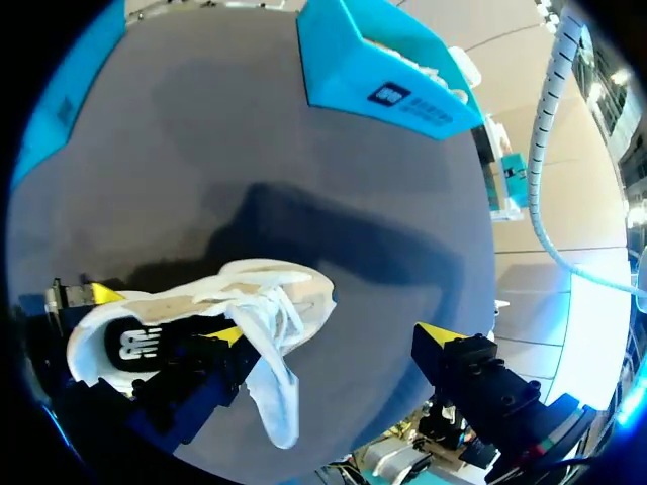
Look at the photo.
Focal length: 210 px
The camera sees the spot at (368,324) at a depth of 31.3 cm.
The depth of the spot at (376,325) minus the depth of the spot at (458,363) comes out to 26.1 cm.
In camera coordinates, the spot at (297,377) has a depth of 25.0 cm.
